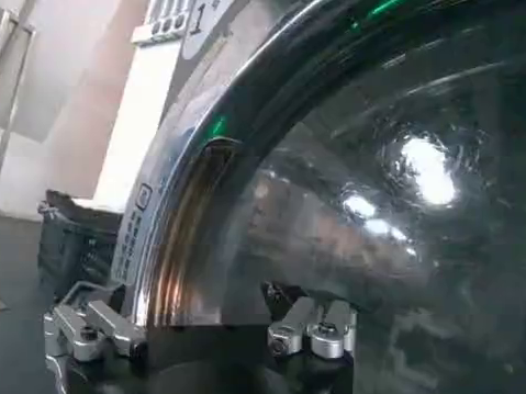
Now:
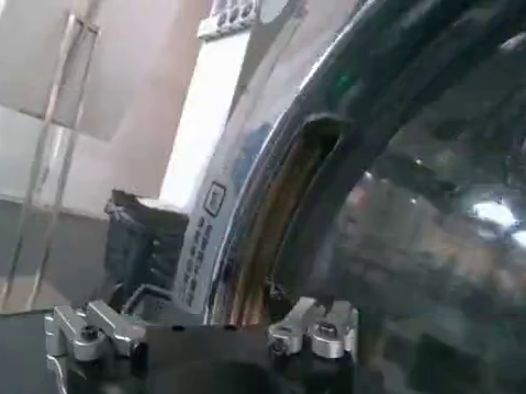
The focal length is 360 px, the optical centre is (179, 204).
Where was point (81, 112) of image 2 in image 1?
[15, 112]
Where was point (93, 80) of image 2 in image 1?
[27, 80]
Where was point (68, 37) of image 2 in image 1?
[1, 35]
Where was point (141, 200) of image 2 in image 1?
[75, 200]
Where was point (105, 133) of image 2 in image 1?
[39, 133]
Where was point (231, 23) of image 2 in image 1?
[164, 32]
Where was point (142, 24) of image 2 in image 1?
[77, 27]
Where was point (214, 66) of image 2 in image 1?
[148, 71]
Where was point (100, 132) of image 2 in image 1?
[34, 132]
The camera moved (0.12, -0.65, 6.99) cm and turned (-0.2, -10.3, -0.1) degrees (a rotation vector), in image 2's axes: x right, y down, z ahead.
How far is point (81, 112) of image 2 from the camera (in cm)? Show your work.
Same point in image 1: (15, 112)
Lens distortion: small
With the camera's turn undone = (15, 112) rotated by (0.2, 10.3, 0.1) degrees = (88, 116)
Disparity in x = 88 - 81 = 7 px, too small to triangulate
Depth: about 135.3 cm
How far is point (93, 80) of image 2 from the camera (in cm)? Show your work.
Same point in image 1: (27, 80)
Lens distortion: small
With the camera's turn undone = (27, 80) rotated by (0.2, 10.3, 0.1) degrees = (99, 85)
Disparity in x = 99 - 93 = 6 px, too small to triangulate
Depth: about 136.2 cm
